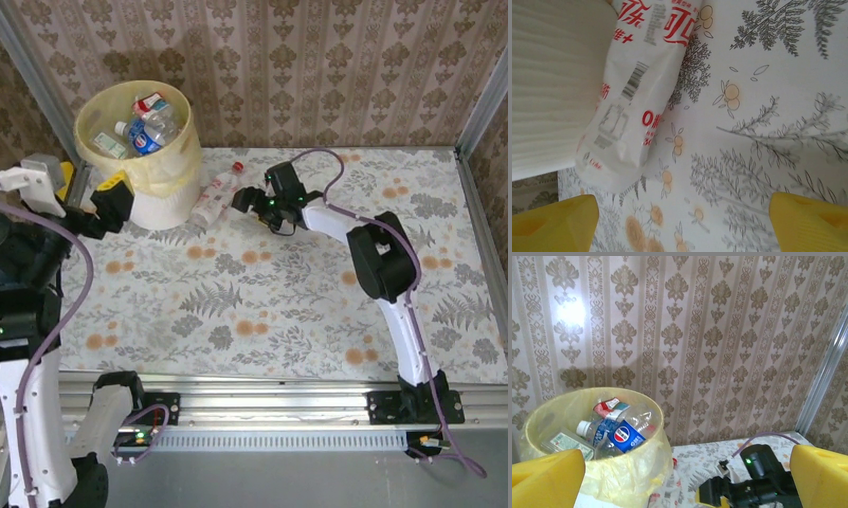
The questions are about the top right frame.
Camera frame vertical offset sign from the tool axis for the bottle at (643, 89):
Up.
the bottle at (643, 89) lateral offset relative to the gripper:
Left by 2.9 centimetres.
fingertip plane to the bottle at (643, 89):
8.1 centimetres.
